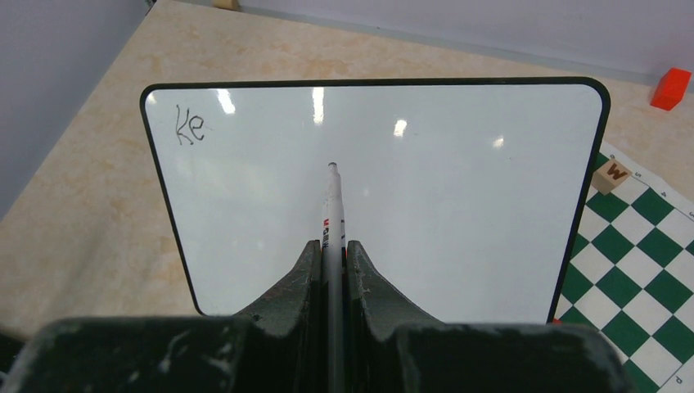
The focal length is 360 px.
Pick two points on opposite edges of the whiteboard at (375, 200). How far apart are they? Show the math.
Real size ≈ 41.8 cm
Endpoints: (165, 200), (584, 200)
Size in the image = 584 - 165 = 419 px
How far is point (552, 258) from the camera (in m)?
0.336
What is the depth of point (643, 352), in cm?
39.6
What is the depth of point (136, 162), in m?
0.605
